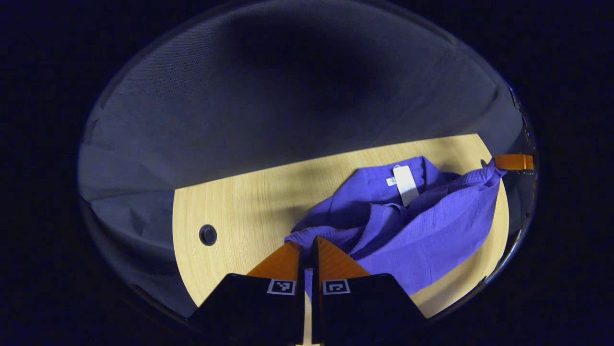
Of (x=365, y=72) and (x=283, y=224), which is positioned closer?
(x=365, y=72)

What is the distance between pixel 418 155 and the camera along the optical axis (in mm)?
307

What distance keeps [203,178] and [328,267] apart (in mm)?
338

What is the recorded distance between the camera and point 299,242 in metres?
0.124

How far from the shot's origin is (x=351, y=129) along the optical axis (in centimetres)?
24.6

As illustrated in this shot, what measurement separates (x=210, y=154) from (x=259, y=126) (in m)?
0.111

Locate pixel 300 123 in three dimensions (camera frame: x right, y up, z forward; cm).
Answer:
(-0.9, 8.8, 21.1)

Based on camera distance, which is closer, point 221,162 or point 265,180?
point 221,162

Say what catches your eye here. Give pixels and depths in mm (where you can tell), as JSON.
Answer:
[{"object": "purple knit garment", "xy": [421, 230]}, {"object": "white neck tag", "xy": [405, 178], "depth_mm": 279}, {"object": "light wooden table", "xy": [239, 211], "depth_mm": 296}]

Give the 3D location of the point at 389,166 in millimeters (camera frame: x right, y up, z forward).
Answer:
(180, 27, 298)

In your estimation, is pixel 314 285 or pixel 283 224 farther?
pixel 283 224

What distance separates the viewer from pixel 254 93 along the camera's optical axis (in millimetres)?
144

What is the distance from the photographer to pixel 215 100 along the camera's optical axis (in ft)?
0.441

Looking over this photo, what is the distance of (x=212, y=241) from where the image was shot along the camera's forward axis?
0.872 ft

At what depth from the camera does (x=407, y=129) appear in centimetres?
26.4

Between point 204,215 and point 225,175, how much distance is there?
0.124 meters

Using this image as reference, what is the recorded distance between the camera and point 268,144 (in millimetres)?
245

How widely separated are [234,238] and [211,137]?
0.223 meters
